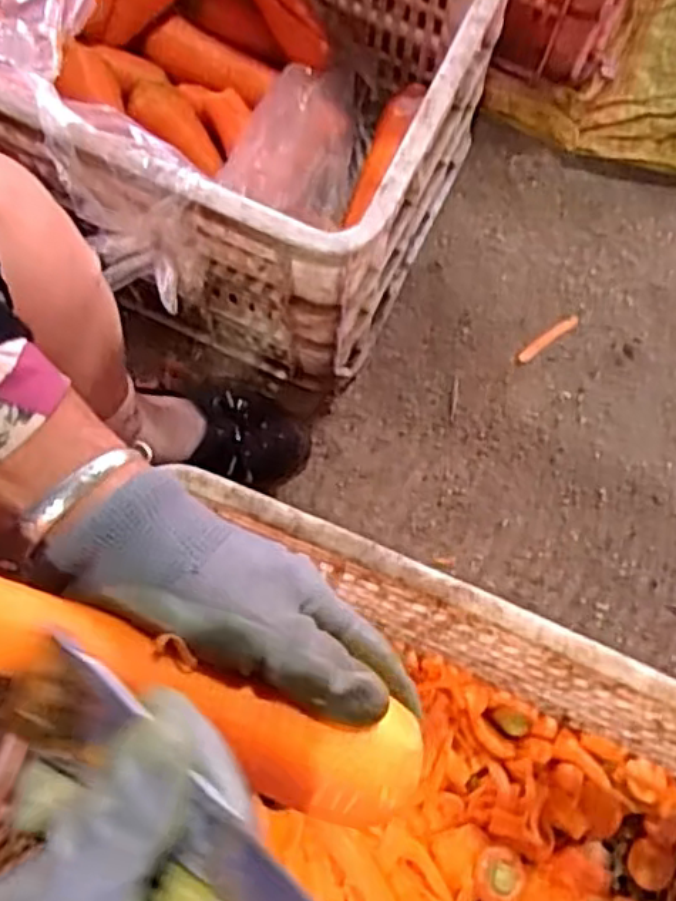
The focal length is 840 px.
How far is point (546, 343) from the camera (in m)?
0.828
